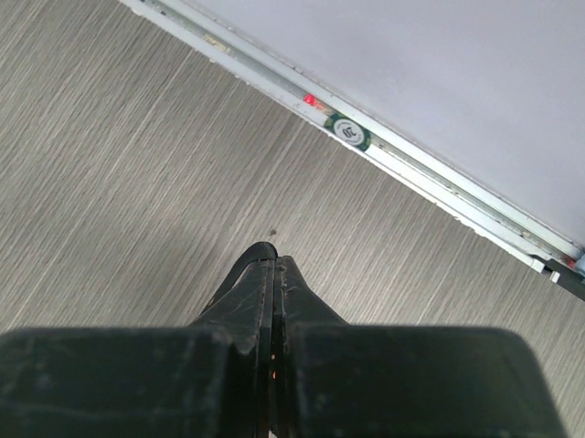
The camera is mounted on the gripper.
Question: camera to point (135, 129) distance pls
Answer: Approx. 25.9 centimeters.

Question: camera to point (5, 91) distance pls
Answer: Approx. 25.2 centimeters.

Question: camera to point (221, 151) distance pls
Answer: Approx. 26.4 centimeters.

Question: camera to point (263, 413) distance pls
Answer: Approx. 6.9 centimeters.

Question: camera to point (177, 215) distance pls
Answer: Approx. 25.8 centimeters.

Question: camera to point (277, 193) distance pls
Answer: Approx. 26.6 centimeters.

